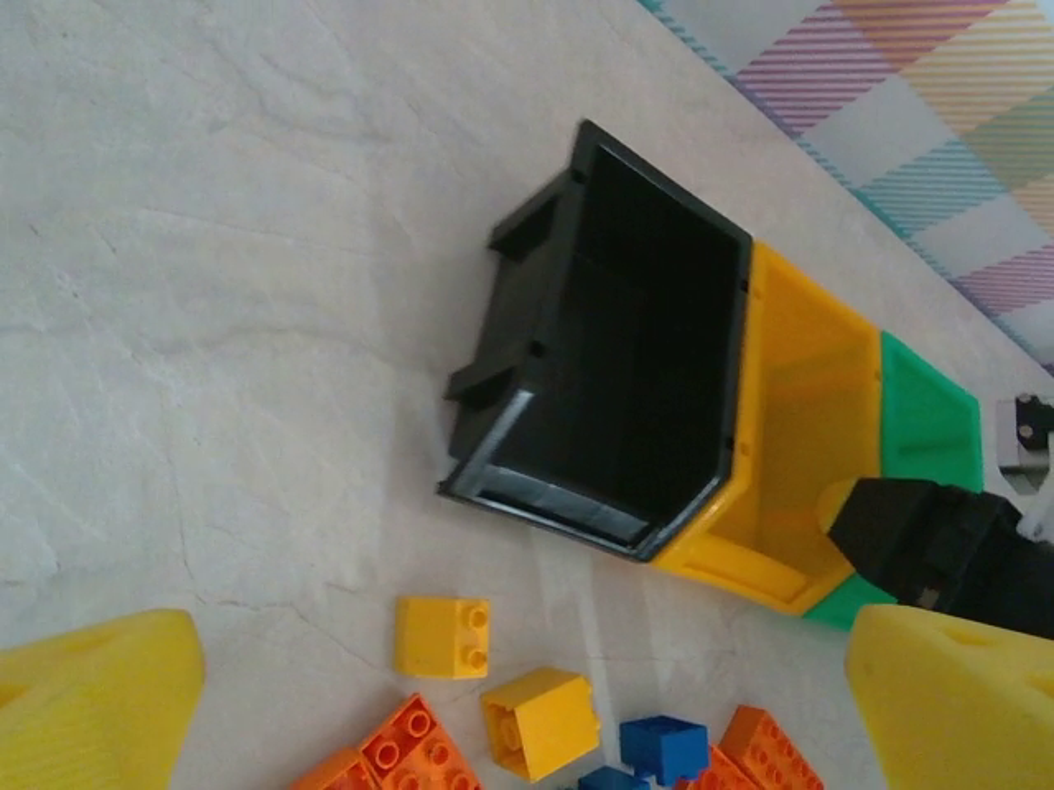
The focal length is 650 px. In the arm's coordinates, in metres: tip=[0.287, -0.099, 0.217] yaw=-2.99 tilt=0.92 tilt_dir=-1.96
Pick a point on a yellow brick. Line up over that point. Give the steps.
Yellow brick: at (440, 632)
Where the gripper would land: (236, 613)
Offset right in the image ≈ 0.076 m
Offset up in the image ≈ -0.009 m
Image right, in the arm's axes = (cos(yaw), sin(yaw)) = (cos(-2.99), sin(-2.99)) = (-0.989, -0.151)
Image up, in the arm's axes = (-sin(yaw), cos(yaw)) = (0.151, -0.989)
Move = offset right × image right + offset up × image up = 0.076 × (-0.989, -0.151) + (-0.009) × (0.151, -0.989) = (-0.077, -0.003) m
New position = tip + move = (0.287, -0.099) + (-0.077, -0.003) = (0.210, -0.102) m
Distance to move = √((-0.077)² + (-0.003)²) = 0.077 m
Lined up before the move (within 0.02 m)? 0.077 ≥ 0.02, so no
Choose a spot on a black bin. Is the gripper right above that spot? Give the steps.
Black bin: at (595, 428)
Where the gripper would land: (236, 613)
Offset right in the image ≈ 0.170 m
Offset up in the image ≈ 0.093 m
Image right, in the arm's axes = (cos(yaw), sin(yaw)) = (cos(-2.99), sin(-2.99)) = (-0.989, -0.151)
Image up, in the arm's axes = (-sin(yaw), cos(yaw)) = (0.151, -0.989)
Move = offset right × image right + offset up × image up = 0.170 × (-0.989, -0.151) + 0.093 × (0.151, -0.989) = (-0.154, -0.118) m
New position = tip + move = (0.287, -0.099) + (-0.154, -0.118) = (0.133, -0.217) m
Distance to move = √((-0.154)² + (-0.118)²) = 0.194 m
Lined up (within 0.02 m)? 0.194 ≥ 0.02, so no
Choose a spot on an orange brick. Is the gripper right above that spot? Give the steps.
Orange brick: at (760, 748)
Where the gripper would land: (236, 613)
Offset right in the image ≈ 0.272 m
Offset up in the image ≈ -0.076 m
Image right, in the arm's axes = (cos(yaw), sin(yaw)) = (cos(-2.99), sin(-2.99)) = (-0.989, -0.151)
Image up, in the arm's axes = (-sin(yaw), cos(yaw)) = (0.151, -0.989)
Move = offset right × image right + offset up × image up = 0.272 × (-0.989, -0.151) + (-0.076) × (0.151, -0.989) = (-0.280, 0.034) m
New position = tip + move = (0.287, -0.099) + (-0.280, 0.034) = (0.007, -0.065) m
Distance to move = √((-0.280)² + 0.034²) = 0.282 m
Lined up (within 0.02 m)? 0.282 ≥ 0.02, so no
